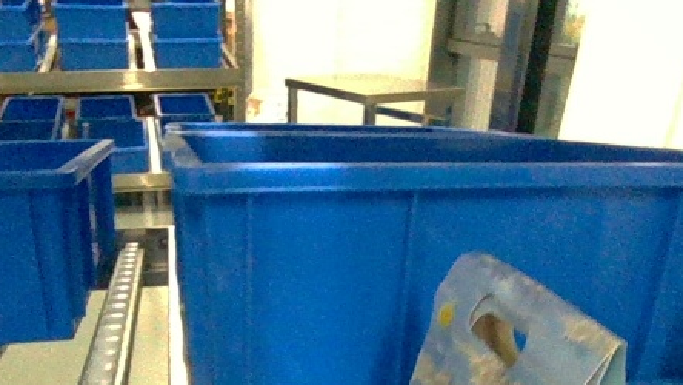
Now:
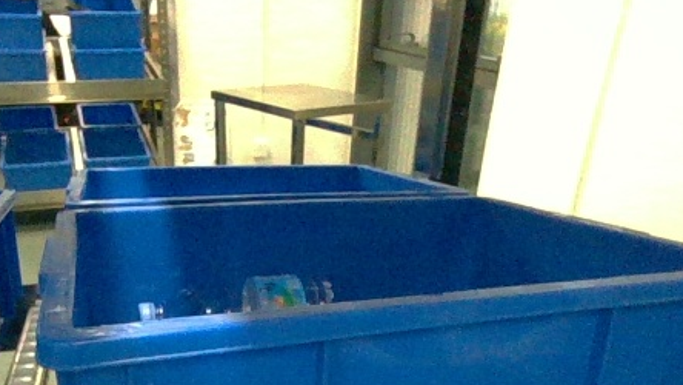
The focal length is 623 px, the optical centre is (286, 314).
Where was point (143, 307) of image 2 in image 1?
hidden
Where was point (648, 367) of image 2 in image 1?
out of view
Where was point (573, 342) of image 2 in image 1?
[641, 221]
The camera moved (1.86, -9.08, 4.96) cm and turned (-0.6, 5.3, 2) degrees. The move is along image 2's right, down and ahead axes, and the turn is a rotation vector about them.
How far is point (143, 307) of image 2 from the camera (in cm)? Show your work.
Same point in image 1: hidden, so can't triangulate
Depth by eye ≈ 61.9 cm
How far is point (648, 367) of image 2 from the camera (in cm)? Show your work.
Same point in image 1: out of view, so can't triangulate
Depth by eye ≈ 41.0 cm
